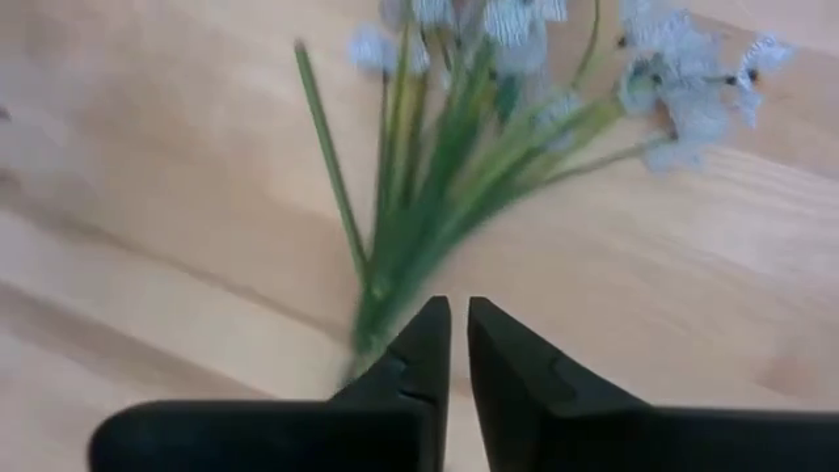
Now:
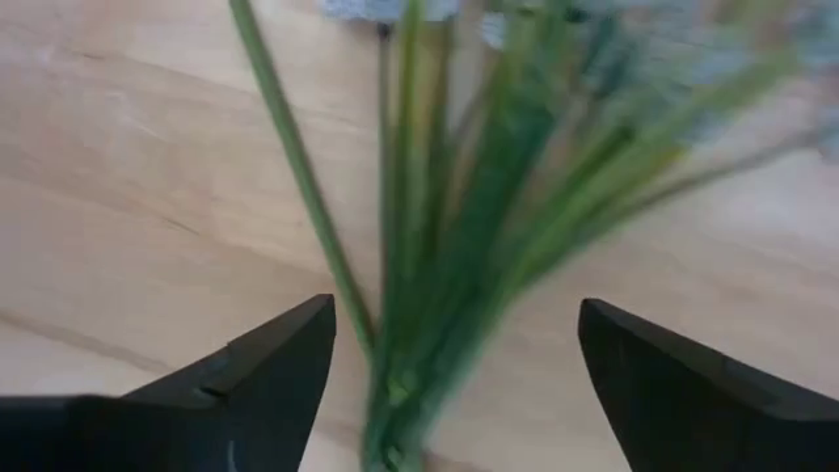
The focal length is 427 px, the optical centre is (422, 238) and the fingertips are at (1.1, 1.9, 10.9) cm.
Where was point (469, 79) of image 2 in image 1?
[435, 107]
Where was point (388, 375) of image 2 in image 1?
[371, 282]
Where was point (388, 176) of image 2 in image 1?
[382, 161]
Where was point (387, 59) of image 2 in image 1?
[386, 94]
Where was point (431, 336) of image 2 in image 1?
[400, 254]
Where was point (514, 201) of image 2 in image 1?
[453, 176]
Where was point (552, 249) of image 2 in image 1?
[475, 210]
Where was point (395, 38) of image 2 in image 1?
[391, 82]
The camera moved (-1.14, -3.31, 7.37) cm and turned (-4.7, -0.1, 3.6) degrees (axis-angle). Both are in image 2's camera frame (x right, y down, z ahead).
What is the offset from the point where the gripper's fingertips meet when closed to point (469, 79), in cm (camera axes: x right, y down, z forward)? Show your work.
Same point in image 1: (435, 107)
Lens distortion: small
Without the rotation = (435, 107) rotated by (4.7, 0.1, -3.6) degrees = (427, 67)
Disparity in x = 427 − 469 = -42 px
Pixels from centre = 427 − 422 = 5 px
Depth = (focal length × move right − pixels from centre × move ahead) ÷ disparity = (427 × (-1.14) − 5 × 7.37) ÷ (-42) = (-486.78 − 36.85) ÷ (-42) = -523.63 ÷ (-42) = 12.5 cm
Right of the camera = (x − centre x) × depth ÷ focal length = (469 − 422) × 12.5 ÷ 427 = 1.4 cm
Down from the camera = (y − centre y) × depth ÷ focal length = (79 − 238) × 12.5 ÷ 427 = -4.7 cm
Offset = (right, down, depth) − fingertips = (1.4, -4.7, 12.5) − (1.1, 1.9, 10.9) = (0.3, -6.6, 1.6) cm
Between the fingers? no
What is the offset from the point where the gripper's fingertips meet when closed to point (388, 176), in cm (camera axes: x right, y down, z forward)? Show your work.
Same point in image 1: (382, 161)
Lens distortion: small
Without the rotation = (382, 161) rotated by (4.7, 0.1, -3.6) degrees = (376, 127)
Disparity in y = 127 − 176 = -49 px
Pixels from centre = 127 − 238 = -111 px
Depth = (focal length × move down − pixels from centre × move ahead) ÷ disparity = (427 × (-3.31) − (-111) × 7.37) ÷ (-49) = (-1413.37 − (-818.07)) ÷ (-49) = -595.3 ÷ (-49) = 12.1 cm
Right of the camera = (x − centre x) × depth ÷ focal length = (388 − 422) × 12.1 ÷ 427 = -1.0 cm
Down from the camera = (y − centre y) × depth ÷ focal length = (176 − 238) × 12.1 ÷ 427 = -1.8 cm
Offset = (right, down, depth) − fingertips = (-1.0, -1.8, 12.1) − (1.1, 1.9, 10.9) = (-2.1, -3.7, 1.2) cm
Between the fingers? no
